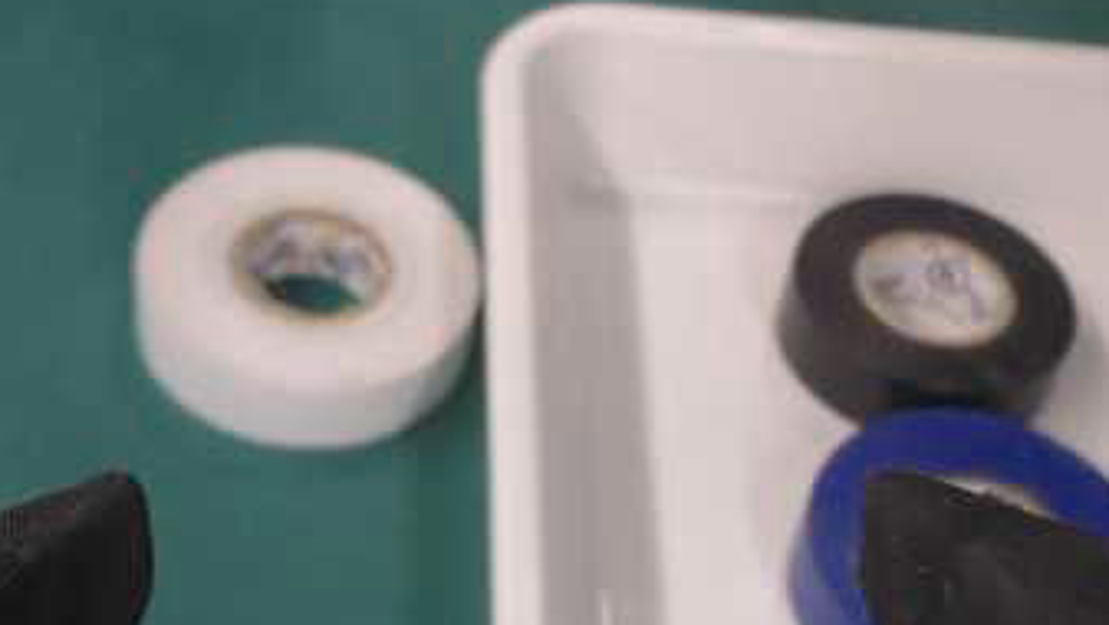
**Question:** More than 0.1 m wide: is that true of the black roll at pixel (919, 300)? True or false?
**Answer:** false

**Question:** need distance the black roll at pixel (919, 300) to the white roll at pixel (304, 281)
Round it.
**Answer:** about 0.14 m

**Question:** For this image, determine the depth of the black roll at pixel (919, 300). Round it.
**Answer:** about 0.50 m

